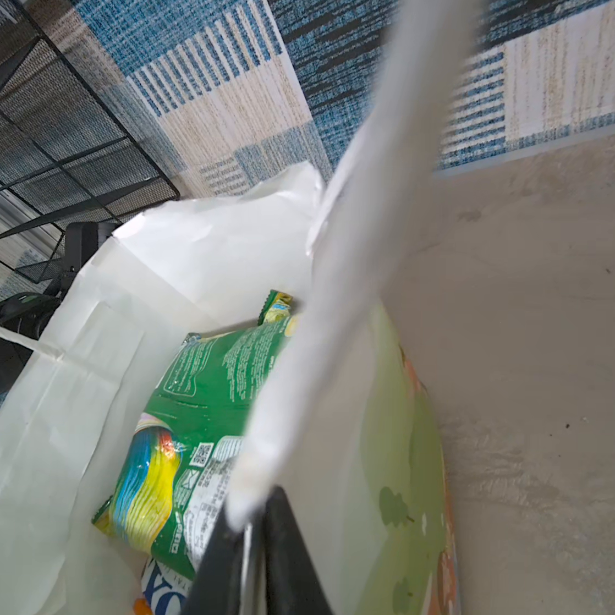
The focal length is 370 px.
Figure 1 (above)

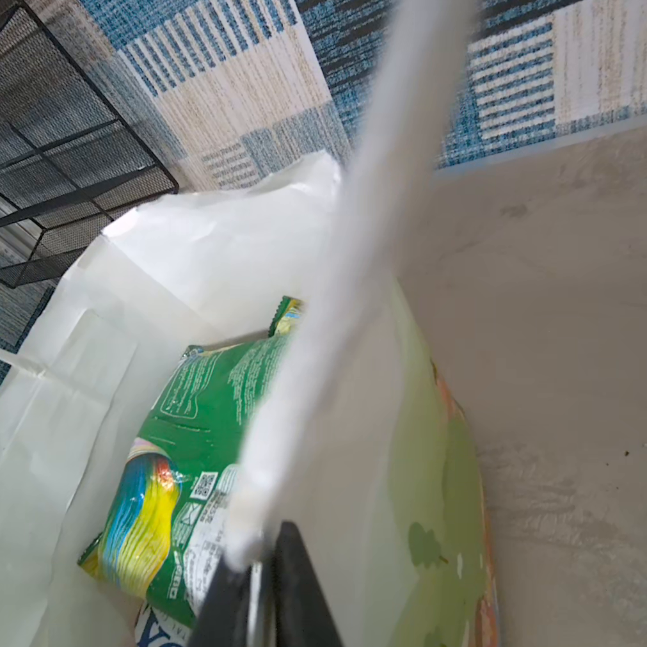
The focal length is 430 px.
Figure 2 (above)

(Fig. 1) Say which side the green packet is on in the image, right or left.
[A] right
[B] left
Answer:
B
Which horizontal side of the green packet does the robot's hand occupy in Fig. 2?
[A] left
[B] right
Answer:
B
